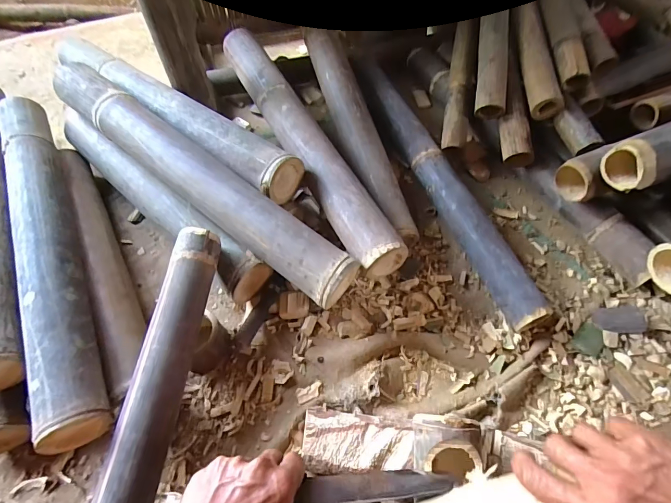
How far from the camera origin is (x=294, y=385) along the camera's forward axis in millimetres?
549

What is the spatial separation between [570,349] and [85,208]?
0.798m

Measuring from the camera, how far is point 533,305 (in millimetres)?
541

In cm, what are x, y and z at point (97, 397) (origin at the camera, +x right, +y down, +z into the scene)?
(-27.4, 16.8, 44.1)

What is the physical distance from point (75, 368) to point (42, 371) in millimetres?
32

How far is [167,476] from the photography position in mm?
487

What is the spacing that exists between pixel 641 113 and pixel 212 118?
2.509ft

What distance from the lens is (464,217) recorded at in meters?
0.628

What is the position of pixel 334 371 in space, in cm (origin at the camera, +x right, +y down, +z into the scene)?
(-0.2, 17.2, 54.8)

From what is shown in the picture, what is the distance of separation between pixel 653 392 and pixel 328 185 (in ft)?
1.787

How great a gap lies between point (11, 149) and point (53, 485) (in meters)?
0.517

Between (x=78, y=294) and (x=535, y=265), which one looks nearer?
(x=78, y=294)

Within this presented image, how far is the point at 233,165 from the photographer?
589 mm

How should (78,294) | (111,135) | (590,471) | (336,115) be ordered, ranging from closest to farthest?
(590,471), (78,294), (111,135), (336,115)

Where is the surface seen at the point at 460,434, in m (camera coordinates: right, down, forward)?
(0.131, 0.192, 0.400)

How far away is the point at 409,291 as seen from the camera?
0.612 metres

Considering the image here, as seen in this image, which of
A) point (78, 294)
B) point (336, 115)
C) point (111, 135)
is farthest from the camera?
point (336, 115)

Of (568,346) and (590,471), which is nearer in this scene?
(590,471)

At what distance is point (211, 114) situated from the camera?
0.637m

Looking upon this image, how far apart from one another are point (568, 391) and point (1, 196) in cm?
88.7

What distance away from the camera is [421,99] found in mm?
869

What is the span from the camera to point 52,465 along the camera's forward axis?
0.492 meters

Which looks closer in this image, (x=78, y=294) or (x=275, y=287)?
(x=78, y=294)
